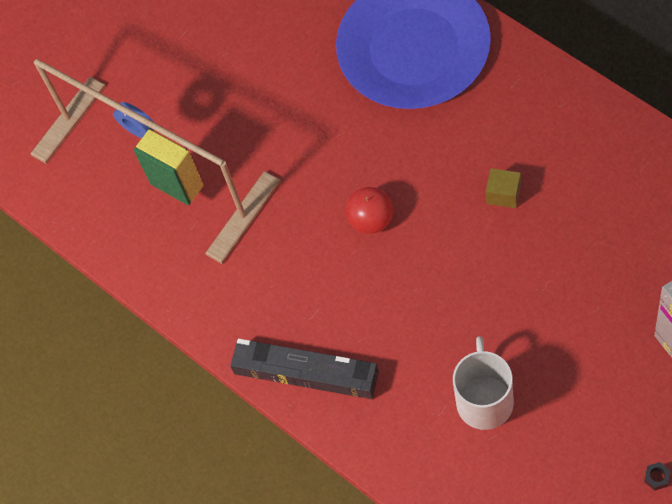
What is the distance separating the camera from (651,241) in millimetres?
2438

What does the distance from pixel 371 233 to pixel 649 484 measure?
54.6cm

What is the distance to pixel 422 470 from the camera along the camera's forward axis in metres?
2.336

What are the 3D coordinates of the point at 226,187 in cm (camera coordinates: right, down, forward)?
(-16.9, -9.9, 255.7)

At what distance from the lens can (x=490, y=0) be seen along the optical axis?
3002mm

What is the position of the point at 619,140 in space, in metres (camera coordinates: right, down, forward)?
(0.428, -0.168, 2.511)

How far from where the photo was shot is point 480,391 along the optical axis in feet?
7.776

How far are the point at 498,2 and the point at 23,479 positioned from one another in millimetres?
1305

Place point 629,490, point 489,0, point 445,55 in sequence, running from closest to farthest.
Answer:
1. point 629,490
2. point 445,55
3. point 489,0

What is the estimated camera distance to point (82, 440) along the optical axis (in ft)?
10.771

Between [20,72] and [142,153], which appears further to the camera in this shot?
[20,72]

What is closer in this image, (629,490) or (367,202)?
(629,490)

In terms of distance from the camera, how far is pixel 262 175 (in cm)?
254.4

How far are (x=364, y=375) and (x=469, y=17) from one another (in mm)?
624

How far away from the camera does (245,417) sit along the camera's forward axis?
10.704 ft

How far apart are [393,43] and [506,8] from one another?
1.430ft

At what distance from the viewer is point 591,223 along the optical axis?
246.1cm
